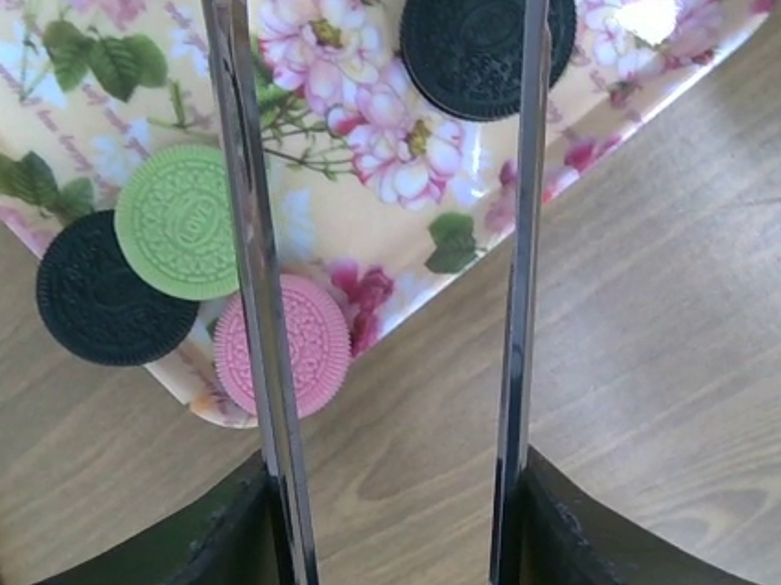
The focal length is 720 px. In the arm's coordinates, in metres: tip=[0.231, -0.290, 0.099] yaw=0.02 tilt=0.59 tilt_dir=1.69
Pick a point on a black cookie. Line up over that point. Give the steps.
Black cookie: at (100, 311)
Where the gripper would land: (416, 347)
Offset right in the picture ≈ -0.091 m
Offset up in the picture ≈ 0.017 m
Picture right, in the arm's axes = (cos(yaw), sin(yaw)) = (cos(0.02), sin(0.02)) = (1.000, 0.020)
Picture up, in the arm's axes = (-sin(yaw), cos(yaw)) = (-0.020, 1.000)
Move = offset right × picture right + offset up × picture up = -0.091 × (1.000, 0.020) + 0.017 × (-0.020, 1.000) = (-0.091, 0.015) m
New position = tip + move = (0.231, -0.290) + (-0.091, 0.015) = (0.140, -0.275) m
Length of the move = √((-0.091)² + 0.015²) = 0.092 m
Lined up before the move (within 0.02 m)? 0.092 ≥ 0.02, so no
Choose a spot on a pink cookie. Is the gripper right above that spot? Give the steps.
Pink cookie: at (317, 332)
Where the gripper would land: (416, 347)
Offset right in the picture ≈ -0.029 m
Offset up in the picture ≈ 0.010 m
Picture right, in the arm's axes = (cos(yaw), sin(yaw)) = (cos(0.02), sin(0.02)) = (1.000, 0.020)
Picture up, in the arm's axes = (-sin(yaw), cos(yaw)) = (-0.020, 1.000)
Move = offset right × picture right + offset up × picture up = -0.029 × (1.000, 0.020) + 0.010 × (-0.020, 1.000) = (-0.029, 0.009) m
New position = tip + move = (0.231, -0.290) + (-0.029, 0.009) = (0.202, -0.281) m
Length of the move = √((-0.029)² + 0.009²) = 0.030 m
Lined up (within 0.02 m)? 0.030 ≥ 0.02, so no
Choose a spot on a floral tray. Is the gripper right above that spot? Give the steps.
Floral tray: at (39, 50)
Where the gripper would land: (416, 347)
Offset right in the picture ≈ -0.110 m
Offset up in the picture ≈ 0.091 m
Picture right, in the arm's axes = (cos(yaw), sin(yaw)) = (cos(0.02), sin(0.02)) = (1.000, 0.020)
Picture up, in the arm's axes = (-sin(yaw), cos(yaw)) = (-0.020, 1.000)
Move = offset right × picture right + offset up × picture up = -0.110 × (1.000, 0.020) + 0.091 × (-0.020, 1.000) = (-0.112, 0.089) m
New position = tip + move = (0.231, -0.290) + (-0.112, 0.089) = (0.119, -0.201) m
Length of the move = √((-0.112)² + 0.089²) = 0.143 m
Lined up (within 0.02 m)? 0.143 ≥ 0.02, so no
